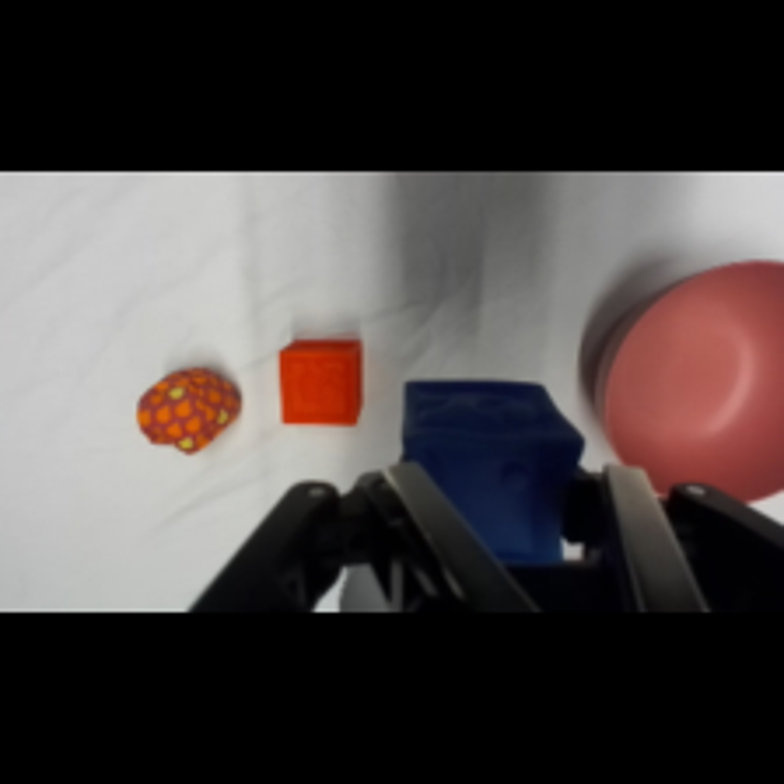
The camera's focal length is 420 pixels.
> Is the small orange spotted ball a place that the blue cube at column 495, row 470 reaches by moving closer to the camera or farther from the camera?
Farther
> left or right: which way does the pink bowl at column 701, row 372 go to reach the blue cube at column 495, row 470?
Left
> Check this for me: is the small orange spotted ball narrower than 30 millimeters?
No
